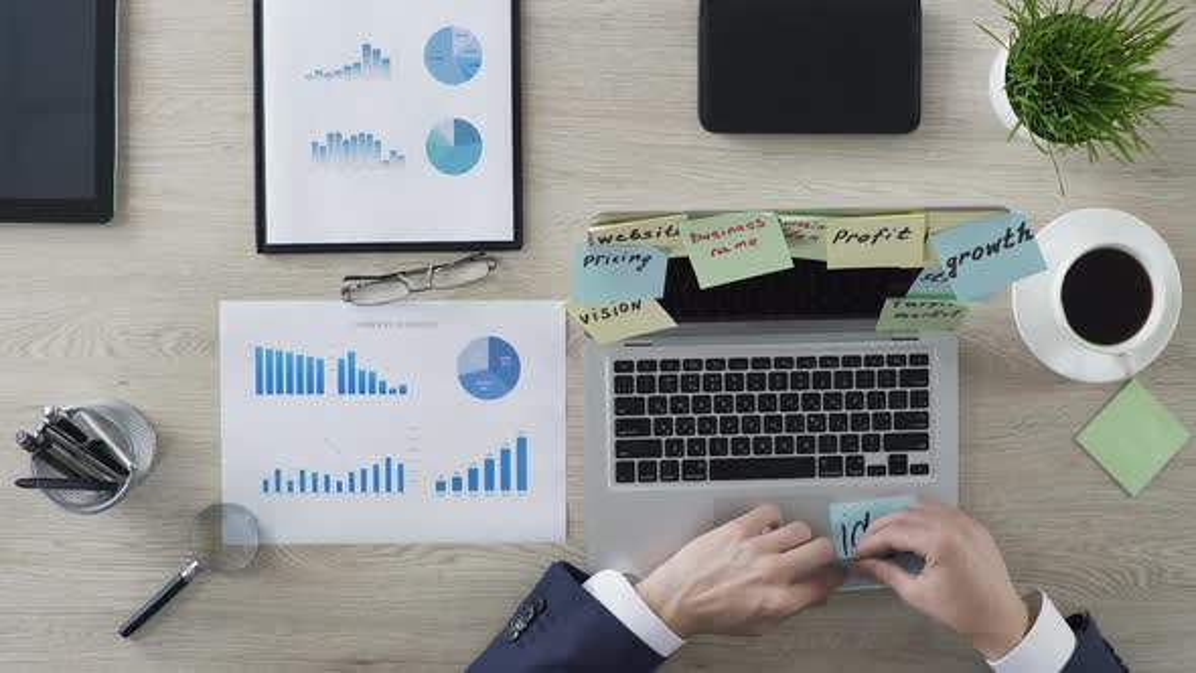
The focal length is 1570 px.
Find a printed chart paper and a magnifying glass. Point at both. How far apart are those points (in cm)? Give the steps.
Printed chart paper: at (396, 420), depth ≈ 136.9 cm
Magnifying glass: at (209, 552), depth ≈ 136.7 cm
Difference in the image plane ≈ 19.9 cm
Depth difference = 136.9 - 136.7 = 0.2 cm
Straight-line distance = √(difference in the image plane² + depth difference²) = √(19.9² + 0.2²) = 19.9 cm
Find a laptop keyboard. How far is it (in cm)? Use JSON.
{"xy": [771, 416], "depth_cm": 134.6}
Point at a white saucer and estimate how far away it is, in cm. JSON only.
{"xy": [1049, 288], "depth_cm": 132.2}
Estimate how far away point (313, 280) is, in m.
1.365
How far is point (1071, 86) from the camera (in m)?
1.299
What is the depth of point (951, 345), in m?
1.354
